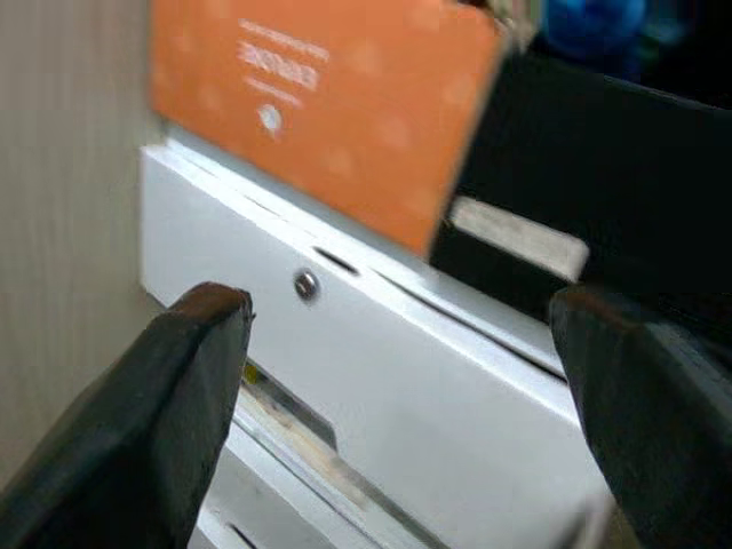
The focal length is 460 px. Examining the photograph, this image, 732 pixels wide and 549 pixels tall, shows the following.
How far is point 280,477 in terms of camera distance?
0.451 metres

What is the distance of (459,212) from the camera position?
25.0 cm

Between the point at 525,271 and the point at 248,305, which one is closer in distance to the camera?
the point at 248,305

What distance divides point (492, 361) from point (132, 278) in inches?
12.98

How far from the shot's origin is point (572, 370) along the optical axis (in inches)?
3.62

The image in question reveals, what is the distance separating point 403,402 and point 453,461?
46mm

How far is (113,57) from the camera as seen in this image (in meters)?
0.318

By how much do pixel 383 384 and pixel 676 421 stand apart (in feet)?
0.802

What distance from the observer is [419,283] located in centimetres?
28.0

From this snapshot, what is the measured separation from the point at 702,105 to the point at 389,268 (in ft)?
0.557

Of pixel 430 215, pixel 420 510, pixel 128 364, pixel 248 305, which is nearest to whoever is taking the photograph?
pixel 128 364

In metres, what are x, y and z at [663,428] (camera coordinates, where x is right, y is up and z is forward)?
(0.042, -0.022, 0.065)

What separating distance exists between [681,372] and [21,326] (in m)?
0.429

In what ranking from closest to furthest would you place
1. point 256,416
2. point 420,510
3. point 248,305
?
point 248,305
point 420,510
point 256,416

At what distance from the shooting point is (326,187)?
29.4 centimetres

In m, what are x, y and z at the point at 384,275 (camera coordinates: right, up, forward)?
(0.011, -0.002, 0.285)

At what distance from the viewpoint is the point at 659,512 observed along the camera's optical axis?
0.221 feet

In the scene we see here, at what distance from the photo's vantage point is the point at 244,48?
29.7 cm

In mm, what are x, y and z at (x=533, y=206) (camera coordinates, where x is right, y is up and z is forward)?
(82, 32, 226)

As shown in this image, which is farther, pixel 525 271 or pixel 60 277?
pixel 60 277

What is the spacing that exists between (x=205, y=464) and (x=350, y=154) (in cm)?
22.6

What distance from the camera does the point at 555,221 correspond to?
223 millimetres
